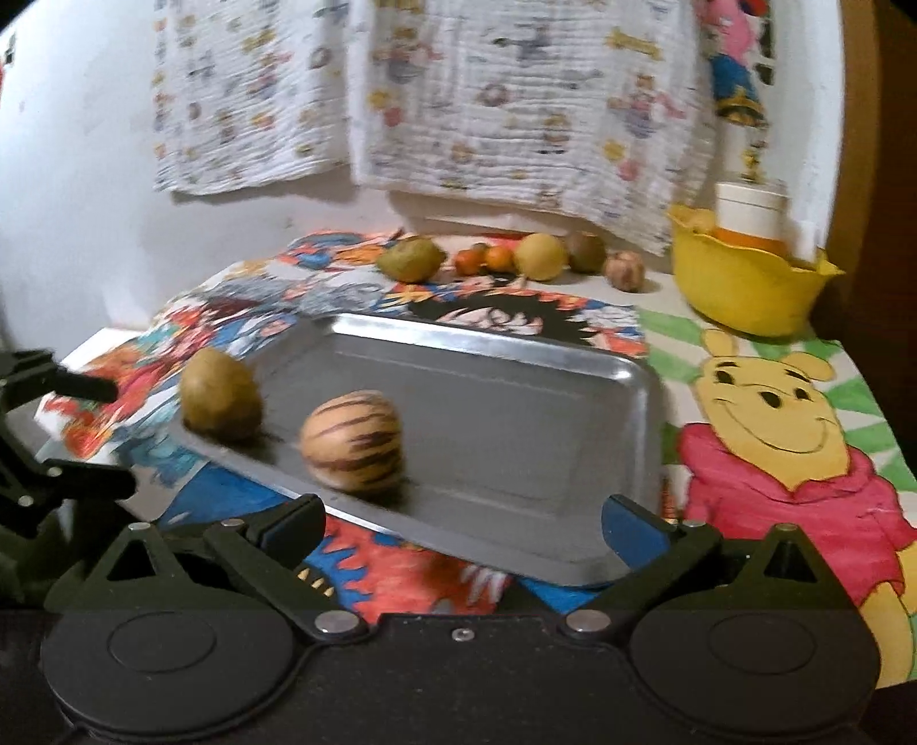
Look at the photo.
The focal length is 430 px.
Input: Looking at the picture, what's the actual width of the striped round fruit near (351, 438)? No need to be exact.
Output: 5 cm
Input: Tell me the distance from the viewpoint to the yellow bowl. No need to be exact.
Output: 34 cm
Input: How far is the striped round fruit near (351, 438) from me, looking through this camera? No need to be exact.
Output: 19 cm
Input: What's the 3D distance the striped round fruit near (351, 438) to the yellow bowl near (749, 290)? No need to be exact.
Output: 38 cm
